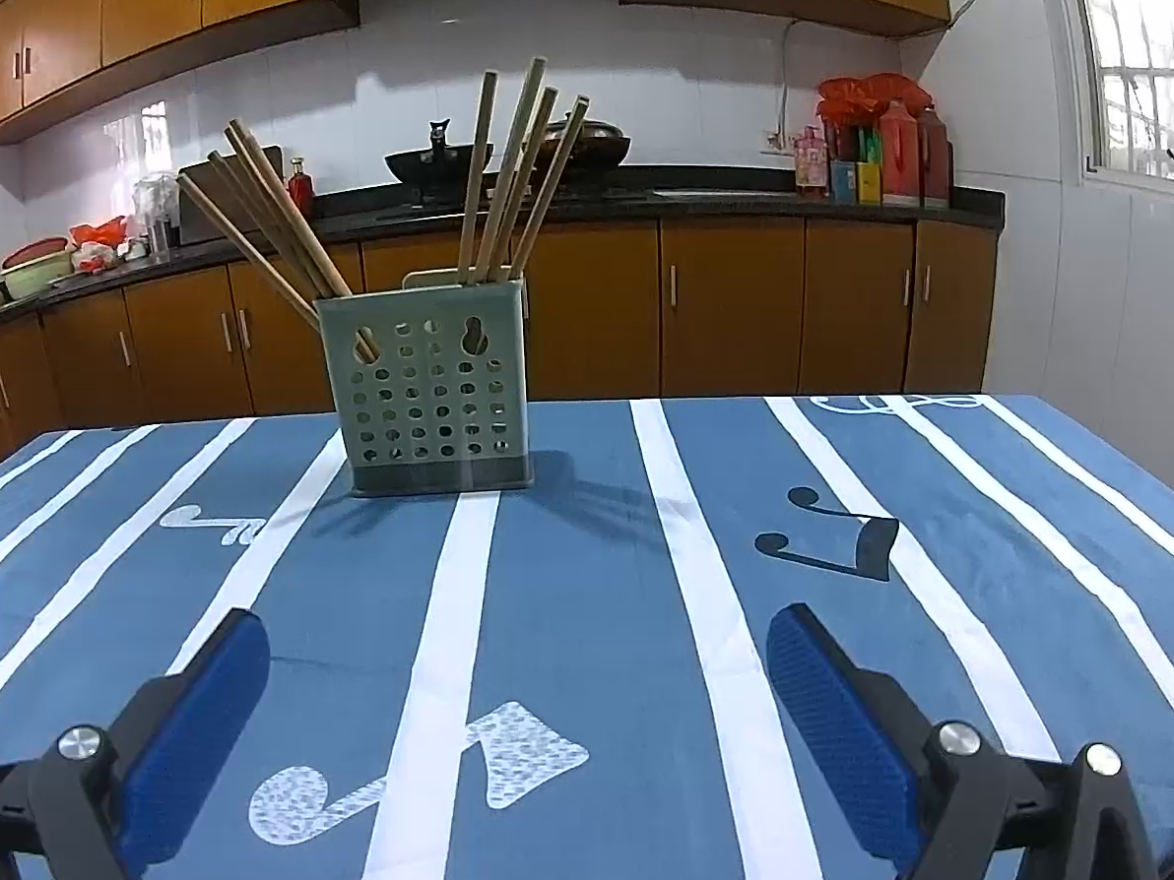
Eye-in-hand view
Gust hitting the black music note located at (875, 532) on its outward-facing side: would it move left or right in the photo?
left
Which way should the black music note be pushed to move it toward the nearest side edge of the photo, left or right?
right
